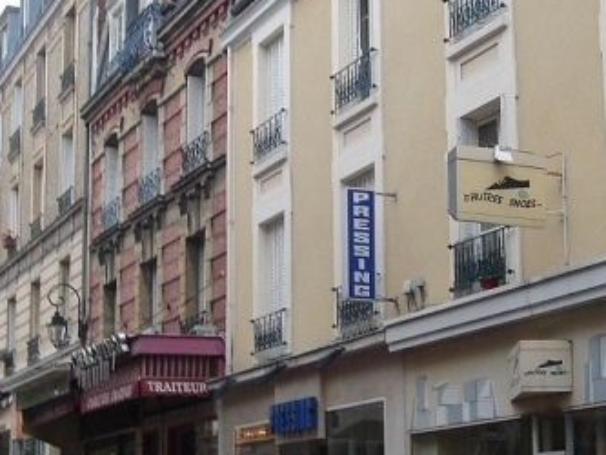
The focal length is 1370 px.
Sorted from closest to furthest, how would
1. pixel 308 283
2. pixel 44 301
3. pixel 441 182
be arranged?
pixel 441 182 → pixel 308 283 → pixel 44 301

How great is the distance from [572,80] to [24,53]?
27.8 metres

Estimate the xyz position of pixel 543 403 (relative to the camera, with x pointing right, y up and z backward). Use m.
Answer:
(2.66, -1.94, -15.03)

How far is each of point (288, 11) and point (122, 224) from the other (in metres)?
8.56

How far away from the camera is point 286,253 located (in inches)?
861

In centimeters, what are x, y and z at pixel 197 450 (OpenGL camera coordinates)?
(-201, -423, -2579)

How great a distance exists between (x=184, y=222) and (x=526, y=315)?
12.1 m

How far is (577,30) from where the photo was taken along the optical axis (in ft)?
49.1

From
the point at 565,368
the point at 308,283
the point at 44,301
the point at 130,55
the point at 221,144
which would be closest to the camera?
the point at 565,368

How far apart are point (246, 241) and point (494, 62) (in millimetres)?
7931

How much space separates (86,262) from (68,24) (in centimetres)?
731

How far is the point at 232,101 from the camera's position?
2436 centimetres

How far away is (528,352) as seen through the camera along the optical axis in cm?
1482

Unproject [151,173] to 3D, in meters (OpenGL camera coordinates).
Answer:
(-3.09, 1.09, -28.20)

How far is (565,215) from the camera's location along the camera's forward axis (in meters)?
14.7

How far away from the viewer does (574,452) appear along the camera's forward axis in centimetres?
1469

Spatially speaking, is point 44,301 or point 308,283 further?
point 44,301

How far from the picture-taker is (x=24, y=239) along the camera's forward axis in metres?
38.3

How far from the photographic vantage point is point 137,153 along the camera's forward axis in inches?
1151

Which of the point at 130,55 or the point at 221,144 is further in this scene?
the point at 130,55

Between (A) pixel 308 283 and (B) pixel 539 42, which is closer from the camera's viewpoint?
(B) pixel 539 42

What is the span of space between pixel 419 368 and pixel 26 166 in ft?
76.9

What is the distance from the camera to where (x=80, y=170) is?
3318cm
